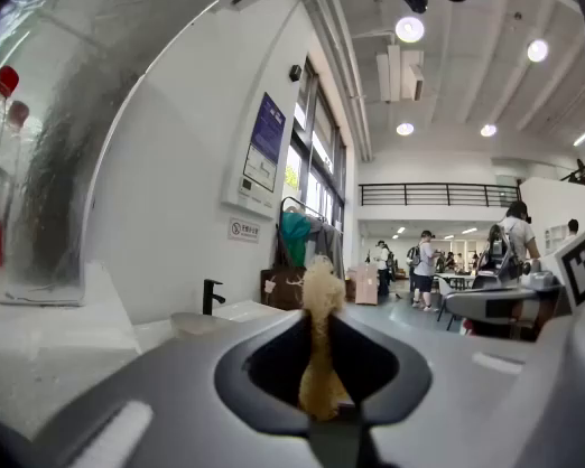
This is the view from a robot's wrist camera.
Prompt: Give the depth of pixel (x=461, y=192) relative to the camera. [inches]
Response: It's about 152.9in away.

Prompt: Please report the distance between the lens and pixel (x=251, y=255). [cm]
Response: The depth is 106.3cm.

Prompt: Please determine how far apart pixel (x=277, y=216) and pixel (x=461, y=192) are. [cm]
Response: approx 630.3cm

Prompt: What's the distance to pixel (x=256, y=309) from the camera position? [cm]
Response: I'd say 88.5cm.

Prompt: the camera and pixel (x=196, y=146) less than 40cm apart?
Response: Nope

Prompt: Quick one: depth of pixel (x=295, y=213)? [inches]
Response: Somewhere near 53.4in.

